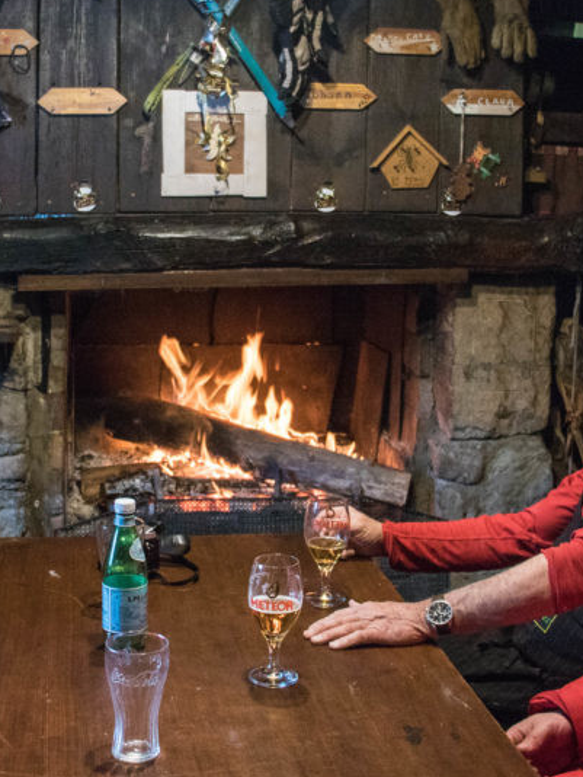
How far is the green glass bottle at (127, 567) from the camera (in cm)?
235.0
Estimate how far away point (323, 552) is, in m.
2.67
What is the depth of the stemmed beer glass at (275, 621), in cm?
229.7
